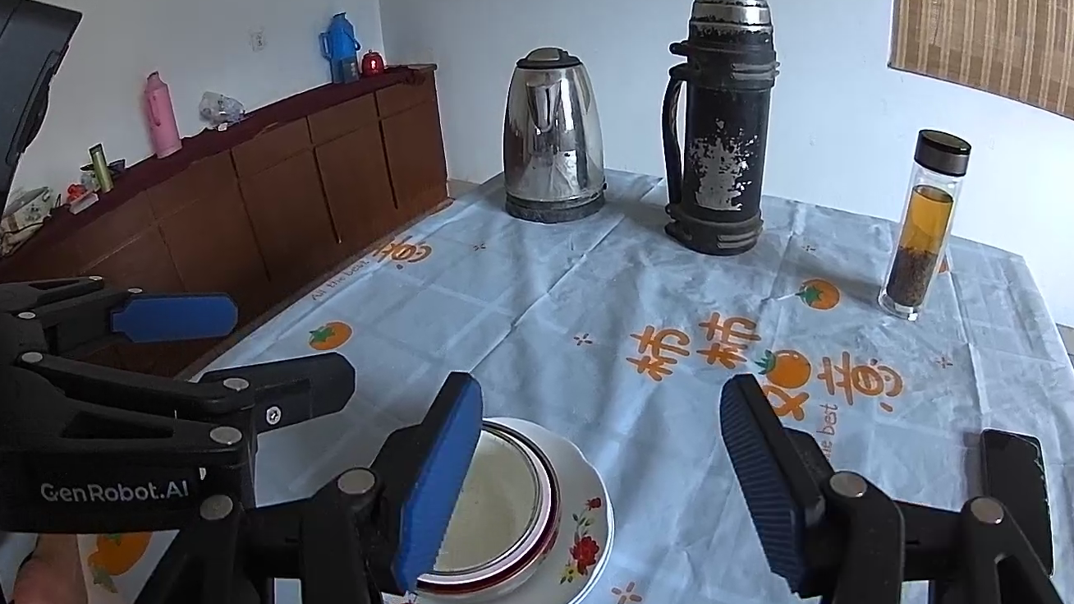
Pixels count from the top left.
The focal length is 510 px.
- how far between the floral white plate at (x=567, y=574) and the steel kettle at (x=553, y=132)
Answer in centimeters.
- It's about 58.3 cm.
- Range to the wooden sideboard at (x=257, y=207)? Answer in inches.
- The wooden sideboard at (x=257, y=207) sits about 69.1 in away.
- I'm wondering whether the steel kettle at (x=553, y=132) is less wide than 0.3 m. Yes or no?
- Yes
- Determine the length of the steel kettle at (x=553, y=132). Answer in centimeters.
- Maybe 26.2 cm.
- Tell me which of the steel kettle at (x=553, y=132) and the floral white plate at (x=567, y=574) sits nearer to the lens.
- Closer: the floral white plate
